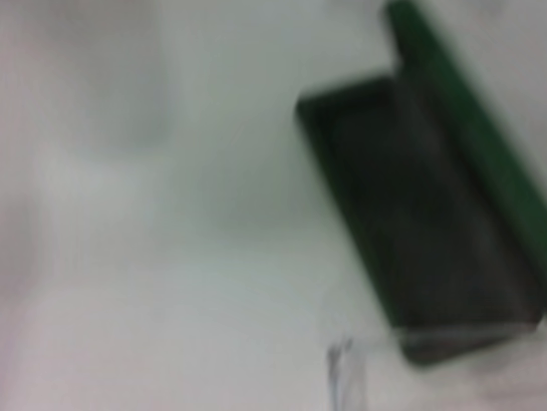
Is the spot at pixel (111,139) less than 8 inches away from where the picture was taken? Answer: no
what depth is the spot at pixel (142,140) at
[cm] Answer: 37.2 centimetres
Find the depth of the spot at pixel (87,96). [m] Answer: 0.389 metres
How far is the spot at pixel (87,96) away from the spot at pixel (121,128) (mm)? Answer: 35 millimetres
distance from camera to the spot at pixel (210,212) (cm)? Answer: 34.7 centimetres
